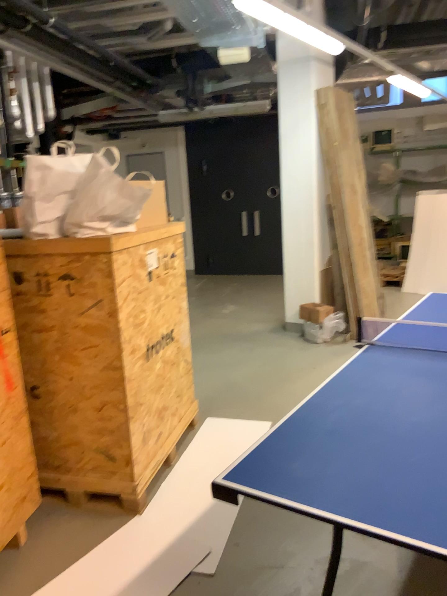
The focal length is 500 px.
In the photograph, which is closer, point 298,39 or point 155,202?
point 155,202

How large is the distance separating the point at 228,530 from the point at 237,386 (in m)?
1.80

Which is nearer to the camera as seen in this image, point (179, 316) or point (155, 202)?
point (155, 202)

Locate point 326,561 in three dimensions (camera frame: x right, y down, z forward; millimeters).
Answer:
(429, 1118, 2057)

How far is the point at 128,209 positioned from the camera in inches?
87.7

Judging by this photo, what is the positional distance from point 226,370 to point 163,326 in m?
1.65

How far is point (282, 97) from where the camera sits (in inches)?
196

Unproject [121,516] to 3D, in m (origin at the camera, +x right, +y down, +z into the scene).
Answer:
(-0.50, 1.11, 2.45)

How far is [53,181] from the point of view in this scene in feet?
7.35

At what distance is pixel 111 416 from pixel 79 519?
1.85 feet

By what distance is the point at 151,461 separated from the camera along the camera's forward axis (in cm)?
276

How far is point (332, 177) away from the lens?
4844 millimetres

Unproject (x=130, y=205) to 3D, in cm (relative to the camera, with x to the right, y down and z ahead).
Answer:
(-41, -39, 223)

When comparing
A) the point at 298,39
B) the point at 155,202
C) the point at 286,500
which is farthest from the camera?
the point at 298,39

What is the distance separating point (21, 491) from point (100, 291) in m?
1.03

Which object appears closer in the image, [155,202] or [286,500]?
[286,500]

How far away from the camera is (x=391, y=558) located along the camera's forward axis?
2.05 meters

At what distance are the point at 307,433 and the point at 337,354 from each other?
9.95ft

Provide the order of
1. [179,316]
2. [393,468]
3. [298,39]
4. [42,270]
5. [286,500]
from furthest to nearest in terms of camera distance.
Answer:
1. [298,39]
2. [179,316]
3. [42,270]
4. [393,468]
5. [286,500]

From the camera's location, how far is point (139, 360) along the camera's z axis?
257 cm

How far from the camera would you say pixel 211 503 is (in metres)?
2.49

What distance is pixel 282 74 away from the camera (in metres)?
4.95

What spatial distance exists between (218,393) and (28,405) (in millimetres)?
1721
